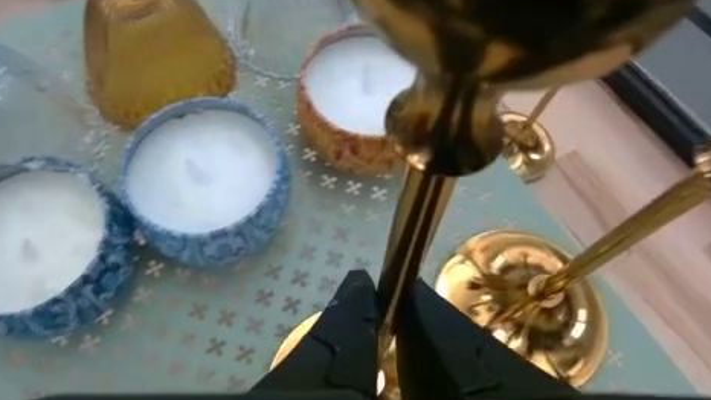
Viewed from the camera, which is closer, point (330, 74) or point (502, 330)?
point (502, 330)

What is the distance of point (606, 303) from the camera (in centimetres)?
19.8

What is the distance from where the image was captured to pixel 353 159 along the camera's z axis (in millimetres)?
195

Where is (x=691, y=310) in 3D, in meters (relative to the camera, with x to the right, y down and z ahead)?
(0.244, 0.081, 0.363)

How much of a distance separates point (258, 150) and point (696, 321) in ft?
1.143

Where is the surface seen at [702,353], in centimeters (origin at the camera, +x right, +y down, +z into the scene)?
(24.3, 10.8, 35.0)

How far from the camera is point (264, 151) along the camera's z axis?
0.183 metres

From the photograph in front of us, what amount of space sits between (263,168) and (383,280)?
0.096 m

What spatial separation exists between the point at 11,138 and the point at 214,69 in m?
0.087

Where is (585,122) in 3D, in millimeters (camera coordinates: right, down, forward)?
(198, -67, 435)

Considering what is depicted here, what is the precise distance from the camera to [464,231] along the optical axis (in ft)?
0.682

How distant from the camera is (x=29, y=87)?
18.8 centimetres

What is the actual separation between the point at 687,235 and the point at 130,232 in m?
0.403

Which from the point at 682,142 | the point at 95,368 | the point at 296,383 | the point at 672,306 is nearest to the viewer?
the point at 296,383

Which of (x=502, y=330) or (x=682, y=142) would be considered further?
(x=682, y=142)

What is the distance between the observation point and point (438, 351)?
0.069 m

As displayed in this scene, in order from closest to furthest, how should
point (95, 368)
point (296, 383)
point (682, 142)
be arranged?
point (296, 383) < point (95, 368) < point (682, 142)

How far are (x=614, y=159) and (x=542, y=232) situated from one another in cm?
25.5

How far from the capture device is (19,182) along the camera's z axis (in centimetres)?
17.1

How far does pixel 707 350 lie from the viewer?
13.80 inches

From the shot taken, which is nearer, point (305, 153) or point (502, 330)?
point (502, 330)

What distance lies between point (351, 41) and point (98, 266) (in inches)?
5.20

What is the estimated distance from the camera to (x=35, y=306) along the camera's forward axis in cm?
15.1
